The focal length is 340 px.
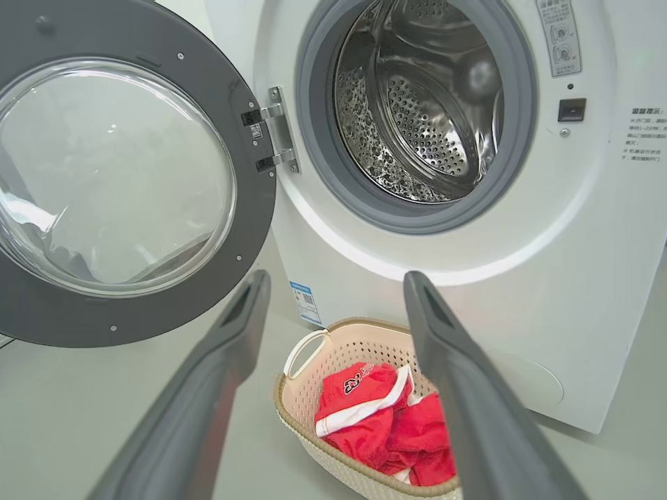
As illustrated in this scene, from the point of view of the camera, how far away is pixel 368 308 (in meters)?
0.653

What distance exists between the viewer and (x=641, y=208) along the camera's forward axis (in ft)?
1.090

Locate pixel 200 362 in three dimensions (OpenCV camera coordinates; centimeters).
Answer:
(-3.2, 2.7, 7.8)

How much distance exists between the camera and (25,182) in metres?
0.367

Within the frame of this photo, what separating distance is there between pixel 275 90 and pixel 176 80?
0.137 meters

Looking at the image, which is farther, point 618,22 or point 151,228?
point 151,228

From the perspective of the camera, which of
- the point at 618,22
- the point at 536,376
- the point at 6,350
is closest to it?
the point at 618,22

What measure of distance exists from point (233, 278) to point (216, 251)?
2.37 inches

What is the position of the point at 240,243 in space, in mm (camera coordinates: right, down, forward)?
(-158, -11, 563)

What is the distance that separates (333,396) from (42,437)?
692 mm

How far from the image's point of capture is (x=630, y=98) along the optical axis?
0.991ft

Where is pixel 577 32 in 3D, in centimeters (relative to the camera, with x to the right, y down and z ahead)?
(21.4, -19.1, 31.2)

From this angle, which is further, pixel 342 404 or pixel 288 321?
pixel 288 321

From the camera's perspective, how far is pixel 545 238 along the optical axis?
407 millimetres

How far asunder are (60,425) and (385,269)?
2.662 ft

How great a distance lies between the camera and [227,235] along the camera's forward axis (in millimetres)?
535

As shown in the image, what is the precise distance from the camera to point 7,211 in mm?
360

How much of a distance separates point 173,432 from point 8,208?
45.5 centimetres

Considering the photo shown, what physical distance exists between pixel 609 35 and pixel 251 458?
28.39 inches

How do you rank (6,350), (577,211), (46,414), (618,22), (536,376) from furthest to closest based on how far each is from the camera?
1. (6,350)
2. (46,414)
3. (536,376)
4. (577,211)
5. (618,22)

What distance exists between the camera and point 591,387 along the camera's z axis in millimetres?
455

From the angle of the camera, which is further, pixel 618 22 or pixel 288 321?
pixel 288 321

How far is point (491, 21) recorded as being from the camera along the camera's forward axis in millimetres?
333
